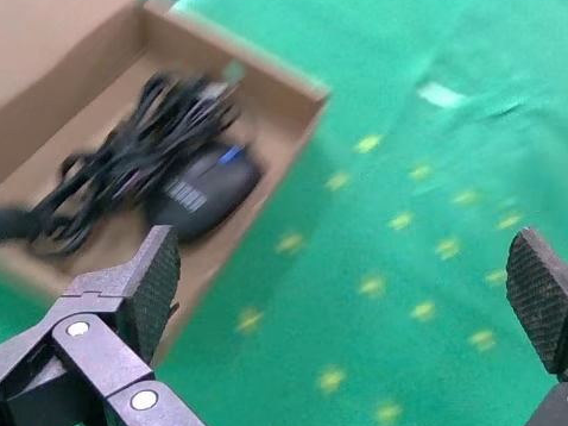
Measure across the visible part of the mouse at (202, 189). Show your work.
True size ≈ 4.9 cm
Edge pixels: (179, 166), (229, 216)
Apparent size = √((229 - 179)² + (216 - 166)²) = 71 px
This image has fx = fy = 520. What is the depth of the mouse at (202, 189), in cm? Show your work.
Depth = focal length · true size / apparent size = 520 · 4.9 / 71 = 35.9 cm
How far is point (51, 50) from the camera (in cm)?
36.9
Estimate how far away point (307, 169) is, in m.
0.446
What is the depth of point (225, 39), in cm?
42.5
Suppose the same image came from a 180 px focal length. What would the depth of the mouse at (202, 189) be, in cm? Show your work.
Depth = focal length · true size / apparent size = 180 · 4.9 / 71 = 12.4 cm
